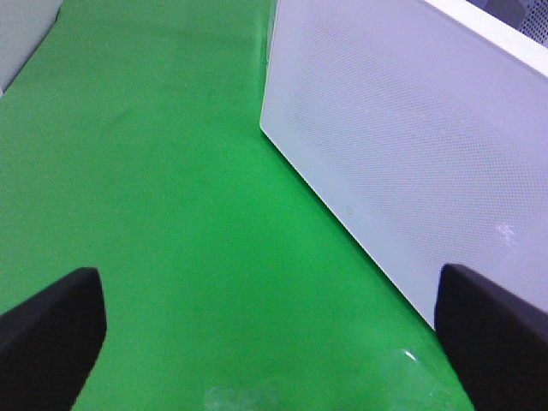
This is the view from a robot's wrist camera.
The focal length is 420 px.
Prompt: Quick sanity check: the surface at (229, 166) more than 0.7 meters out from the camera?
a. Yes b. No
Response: b

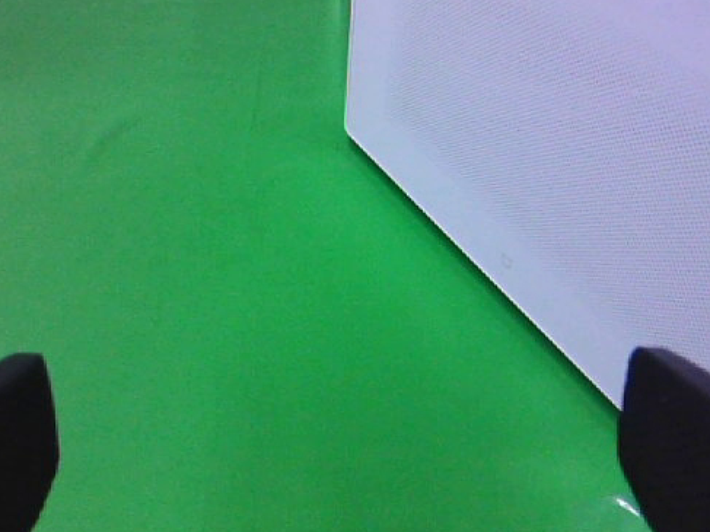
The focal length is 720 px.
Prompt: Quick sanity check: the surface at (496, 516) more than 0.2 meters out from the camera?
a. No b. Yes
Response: b

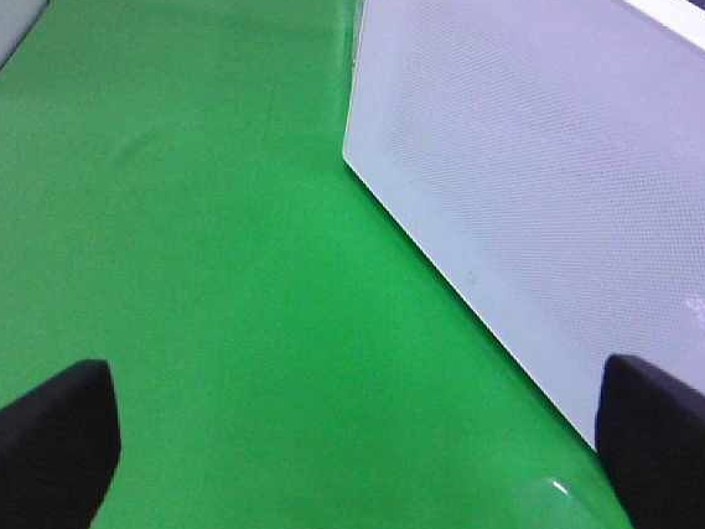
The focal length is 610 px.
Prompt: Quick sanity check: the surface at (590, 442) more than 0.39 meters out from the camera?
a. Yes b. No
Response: b

